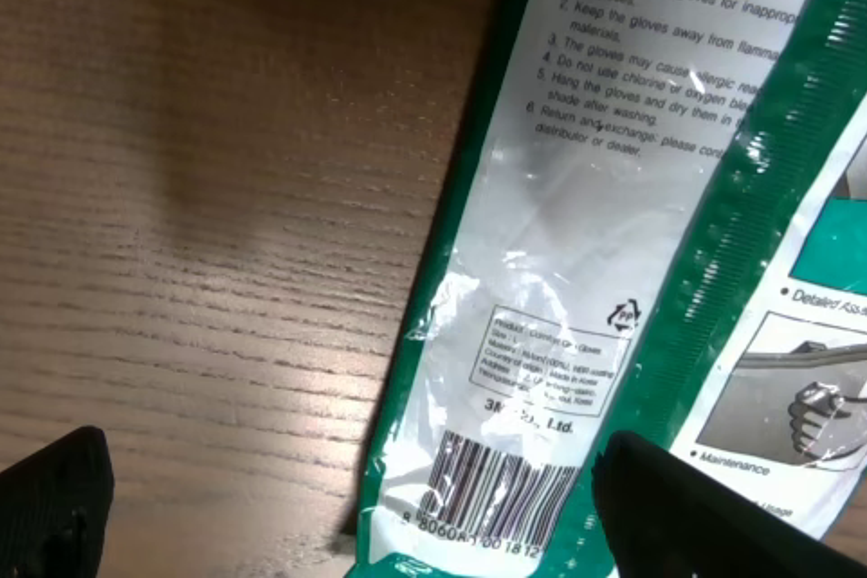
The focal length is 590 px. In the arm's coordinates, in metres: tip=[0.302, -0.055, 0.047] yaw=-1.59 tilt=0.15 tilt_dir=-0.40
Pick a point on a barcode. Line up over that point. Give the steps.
Barcode: at (496, 496)
Where the gripper would land: (334, 316)
Offset right in the picture ≈ 0.042 m
Offset up in the picture ≈ -0.045 m
Picture right, in the arm's axes = (cos(yaw), sin(yaw)) = (cos(-1.59), sin(-1.59)) = (-0.019, -1.000)
Picture up, in the arm's axes = (-sin(yaw), cos(yaw)) = (1.000, -0.019)
Move = offset right * picture right + offset up * picture up = 0.042 * (-0.019, -1.000) + (-0.045) * (1.000, -0.019) = (-0.046, -0.041) m
Target = tip + move = (0.302, -0.055) + (-0.046, -0.041) = (0.256, -0.096) m
Length of the move = sqrt((-0.046)^2 + (-0.041)^2) = 0.062 m
Already lined up (within 0.02 m)? 0.062 >= 0.02, so no
